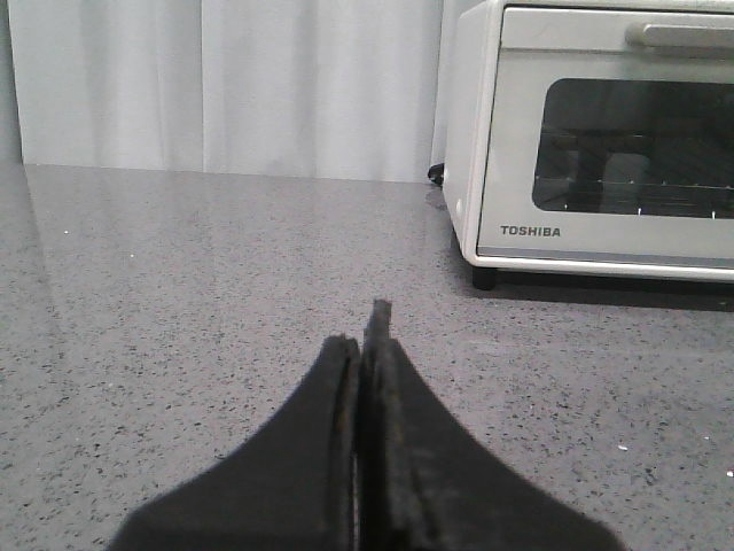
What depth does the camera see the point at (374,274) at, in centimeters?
It's roughly 45.3 cm from the lens.
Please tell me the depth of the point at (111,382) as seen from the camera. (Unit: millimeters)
298 mm.
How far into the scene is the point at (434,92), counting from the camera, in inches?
About 29.4 in from the camera.
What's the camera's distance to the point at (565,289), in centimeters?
About 43.6 cm from the camera.
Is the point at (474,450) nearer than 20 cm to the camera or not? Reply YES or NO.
YES
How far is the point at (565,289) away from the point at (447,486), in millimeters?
That's roughly 396 mm.
